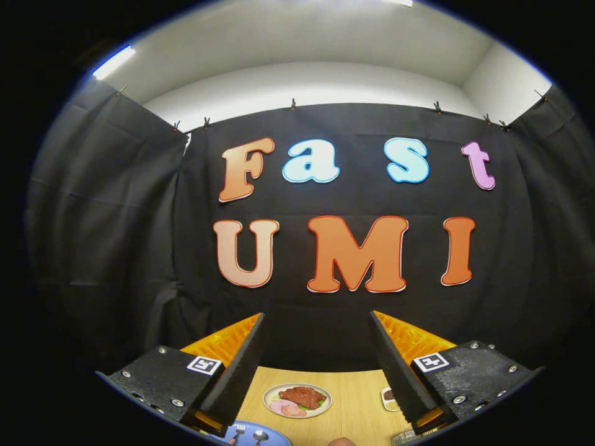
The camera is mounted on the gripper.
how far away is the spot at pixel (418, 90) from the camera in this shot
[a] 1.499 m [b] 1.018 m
b

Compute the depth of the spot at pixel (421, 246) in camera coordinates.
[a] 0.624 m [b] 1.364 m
a

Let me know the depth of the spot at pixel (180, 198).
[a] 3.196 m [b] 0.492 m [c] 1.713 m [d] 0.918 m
d

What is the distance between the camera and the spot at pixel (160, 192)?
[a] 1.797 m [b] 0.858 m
b

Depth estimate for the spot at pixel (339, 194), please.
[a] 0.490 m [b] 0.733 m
b

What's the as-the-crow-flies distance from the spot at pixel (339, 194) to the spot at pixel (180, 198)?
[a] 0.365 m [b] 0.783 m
b

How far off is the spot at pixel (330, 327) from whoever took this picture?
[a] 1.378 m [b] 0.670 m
b

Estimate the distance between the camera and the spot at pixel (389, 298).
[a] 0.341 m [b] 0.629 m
b

